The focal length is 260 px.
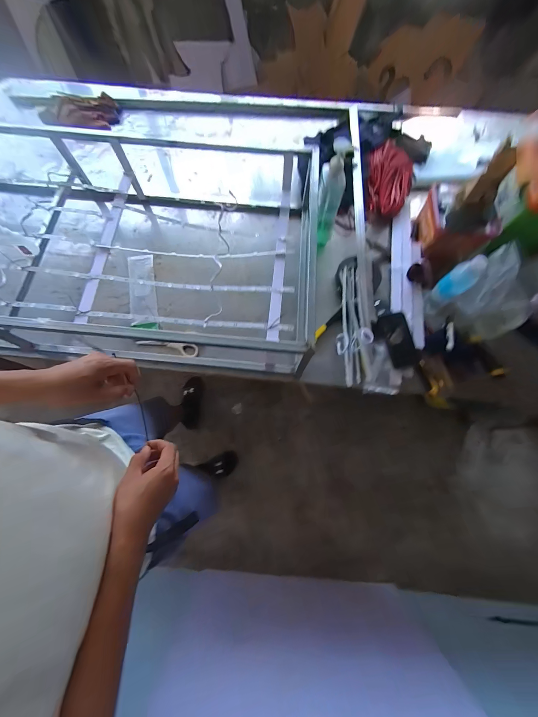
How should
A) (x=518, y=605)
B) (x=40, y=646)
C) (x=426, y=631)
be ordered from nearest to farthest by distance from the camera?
(x=40, y=646), (x=426, y=631), (x=518, y=605)

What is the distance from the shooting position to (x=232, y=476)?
128.6cm

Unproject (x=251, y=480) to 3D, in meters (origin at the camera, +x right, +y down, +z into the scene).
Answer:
(-0.087, 0.608, 1.285)

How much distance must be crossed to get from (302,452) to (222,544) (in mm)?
560

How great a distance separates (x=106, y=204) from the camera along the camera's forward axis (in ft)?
3.125

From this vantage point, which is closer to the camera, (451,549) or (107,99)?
(107,99)

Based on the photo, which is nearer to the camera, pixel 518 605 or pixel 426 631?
pixel 426 631

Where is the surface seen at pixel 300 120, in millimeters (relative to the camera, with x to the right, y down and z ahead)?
(129, -966, 1052)

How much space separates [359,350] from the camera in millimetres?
701

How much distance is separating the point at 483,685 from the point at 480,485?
0.777 metres

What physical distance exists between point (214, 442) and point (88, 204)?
3.651ft

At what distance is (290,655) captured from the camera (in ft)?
2.698

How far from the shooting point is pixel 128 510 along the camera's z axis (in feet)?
1.135

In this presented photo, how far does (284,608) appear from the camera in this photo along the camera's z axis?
0.991m

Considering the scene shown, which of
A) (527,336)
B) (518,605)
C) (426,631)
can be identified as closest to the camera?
(527,336)

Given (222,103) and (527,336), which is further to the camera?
(222,103)

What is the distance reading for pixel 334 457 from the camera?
1.254 meters

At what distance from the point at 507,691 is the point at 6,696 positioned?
1.364m

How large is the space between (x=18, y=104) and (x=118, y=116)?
1.190ft

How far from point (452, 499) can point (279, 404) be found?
3.278 ft

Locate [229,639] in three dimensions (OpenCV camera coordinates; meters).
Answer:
(-0.127, 0.914, 0.840)

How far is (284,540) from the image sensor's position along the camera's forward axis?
3.940 feet

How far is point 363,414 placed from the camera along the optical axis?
4.096 feet
